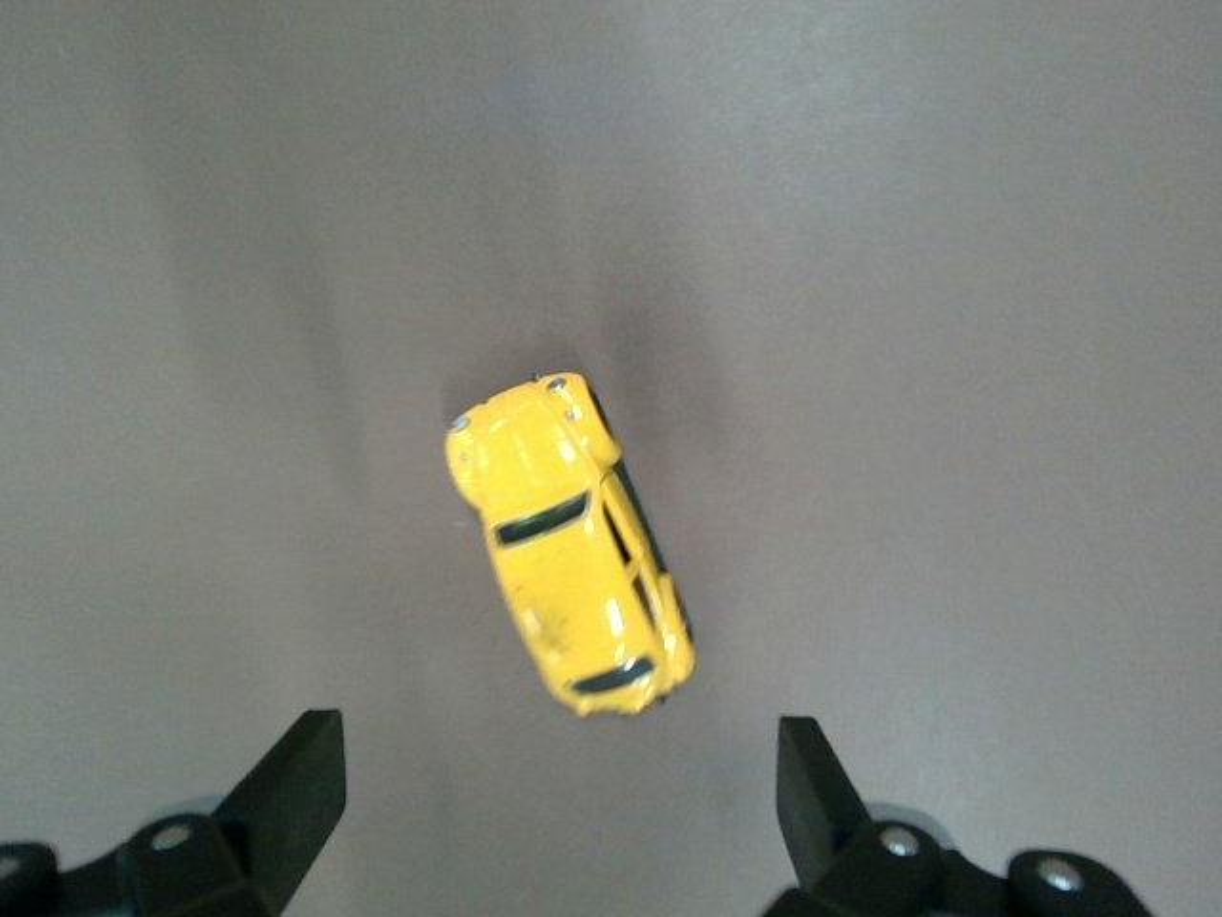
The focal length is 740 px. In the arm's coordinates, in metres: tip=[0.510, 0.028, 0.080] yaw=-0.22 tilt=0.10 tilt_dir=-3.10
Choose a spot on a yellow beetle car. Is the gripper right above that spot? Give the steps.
Yellow beetle car: at (569, 570)
Where the gripper would land: (589, 656)
Offset right in the image ≈ -0.005 m
Offset up in the image ≈ 0.024 m
Image right, in the arm's axes = (cos(yaw), sin(yaw)) = (cos(-0.22), sin(-0.22)) = (0.976, -0.218)
Image up, in the arm's axes = (-sin(yaw), cos(yaw)) = (0.218, 0.976)
Move = offset right * image right + offset up * image up = -0.005 * (0.976, -0.218) + 0.024 * (0.218, 0.976) = (0.000, 0.025) m
New position = tip + move = (0.510, 0.028) + (0.000, 0.025) = (0.510, 0.053) m
Distance to move = sqrt(0.000^2 + 0.025^2) = 0.025 m
Lined up (within 0.02 m)? 0.025 >= 0.02, so no
